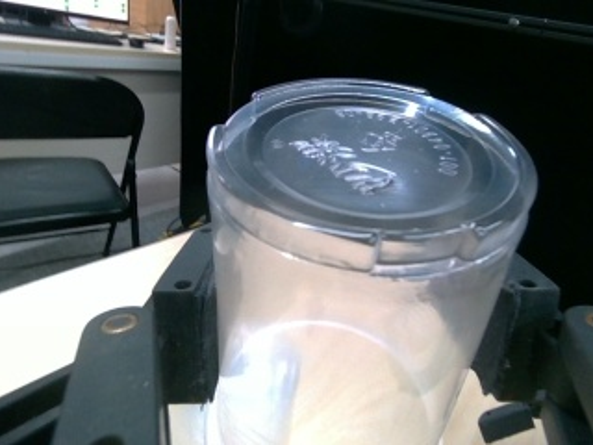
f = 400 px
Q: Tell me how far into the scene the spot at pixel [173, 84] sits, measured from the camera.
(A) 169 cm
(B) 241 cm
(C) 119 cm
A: A
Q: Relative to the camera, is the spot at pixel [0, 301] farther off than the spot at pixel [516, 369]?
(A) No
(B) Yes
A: B
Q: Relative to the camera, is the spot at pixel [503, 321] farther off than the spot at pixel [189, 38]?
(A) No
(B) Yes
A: A
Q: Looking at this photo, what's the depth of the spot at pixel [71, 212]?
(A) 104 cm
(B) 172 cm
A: A
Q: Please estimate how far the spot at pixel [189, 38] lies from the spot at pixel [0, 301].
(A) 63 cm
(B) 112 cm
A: B
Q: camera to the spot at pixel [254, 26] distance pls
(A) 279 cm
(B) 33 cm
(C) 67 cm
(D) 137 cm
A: D
